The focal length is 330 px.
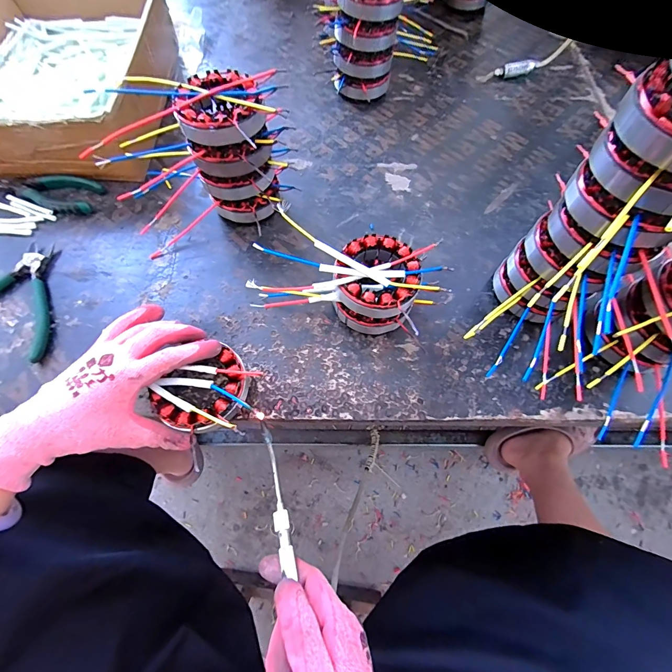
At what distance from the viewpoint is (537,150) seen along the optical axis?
49.1cm

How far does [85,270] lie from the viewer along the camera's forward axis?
0.39m

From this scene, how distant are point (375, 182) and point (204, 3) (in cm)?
54.3

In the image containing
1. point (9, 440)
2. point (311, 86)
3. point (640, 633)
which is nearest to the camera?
point (9, 440)

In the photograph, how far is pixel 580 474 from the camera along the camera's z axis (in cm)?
80.5

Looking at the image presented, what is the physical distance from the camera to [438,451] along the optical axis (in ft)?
2.75

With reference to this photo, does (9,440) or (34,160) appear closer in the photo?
(9,440)

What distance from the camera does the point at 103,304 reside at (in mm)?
374

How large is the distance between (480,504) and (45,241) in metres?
0.94

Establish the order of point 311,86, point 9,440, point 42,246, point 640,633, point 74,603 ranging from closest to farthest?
point 9,440 → point 74,603 → point 640,633 → point 42,246 → point 311,86

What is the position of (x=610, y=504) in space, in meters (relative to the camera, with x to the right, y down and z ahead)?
(0.646, 0.397, 0.785)

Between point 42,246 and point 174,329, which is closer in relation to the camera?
point 174,329

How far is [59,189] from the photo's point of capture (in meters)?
0.43

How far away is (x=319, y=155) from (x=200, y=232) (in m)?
0.21

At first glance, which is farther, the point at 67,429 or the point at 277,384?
the point at 277,384

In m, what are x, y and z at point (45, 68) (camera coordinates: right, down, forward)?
(-0.416, -0.383, 0.477)

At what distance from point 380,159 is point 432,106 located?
154 mm

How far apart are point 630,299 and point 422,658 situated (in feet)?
1.34

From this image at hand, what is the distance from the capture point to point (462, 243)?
0.42 m

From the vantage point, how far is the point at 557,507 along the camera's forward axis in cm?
51.4

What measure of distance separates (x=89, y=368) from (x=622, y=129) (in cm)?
42.0

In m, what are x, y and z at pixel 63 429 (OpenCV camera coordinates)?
(-0.204, 0.070, 0.250)

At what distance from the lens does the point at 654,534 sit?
0.76 metres
